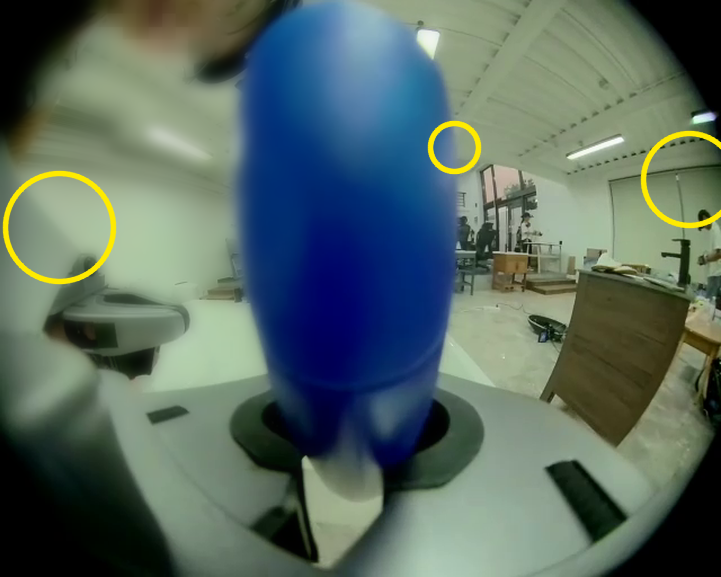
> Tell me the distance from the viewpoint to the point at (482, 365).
approximately 1.05 m
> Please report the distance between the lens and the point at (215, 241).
approximately 3.60 m
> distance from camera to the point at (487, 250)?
approximately 3.34 m
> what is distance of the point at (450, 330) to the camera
approximately 1.65 m
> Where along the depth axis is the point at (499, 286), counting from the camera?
approximately 2.78 m
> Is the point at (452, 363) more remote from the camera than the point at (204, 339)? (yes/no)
no
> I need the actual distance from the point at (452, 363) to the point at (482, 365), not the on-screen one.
approximately 1.13 m
